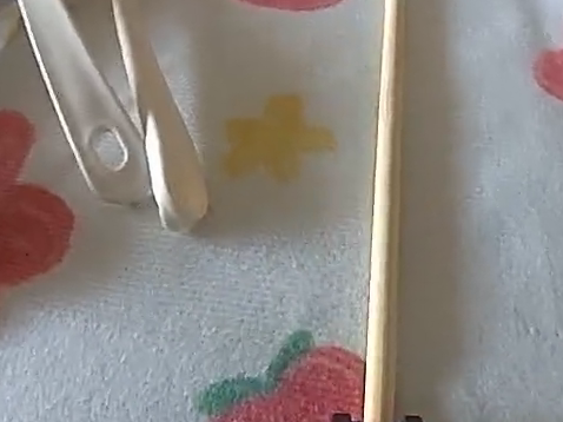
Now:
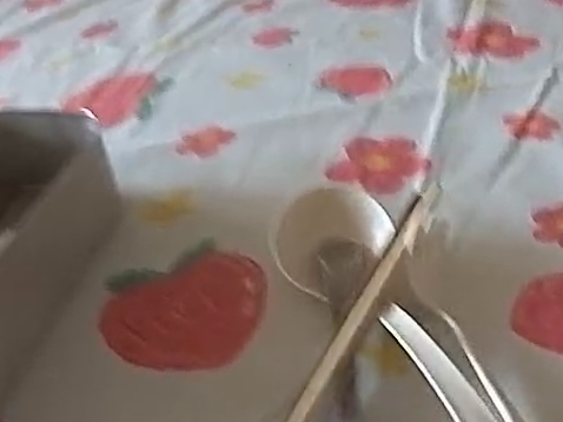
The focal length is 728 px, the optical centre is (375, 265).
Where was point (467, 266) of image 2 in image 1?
out of view
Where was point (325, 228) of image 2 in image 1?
out of view
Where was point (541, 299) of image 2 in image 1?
out of view
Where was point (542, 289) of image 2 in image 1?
out of view
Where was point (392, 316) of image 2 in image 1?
out of view
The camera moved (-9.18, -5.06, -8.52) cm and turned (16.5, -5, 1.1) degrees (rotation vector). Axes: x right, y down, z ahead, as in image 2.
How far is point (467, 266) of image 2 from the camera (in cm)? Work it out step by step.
In image 1: out of view, so can't triangulate
Depth ~ 33.4 cm
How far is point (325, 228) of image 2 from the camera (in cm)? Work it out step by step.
In image 1: out of view, so can't triangulate
Depth ~ 33.7 cm
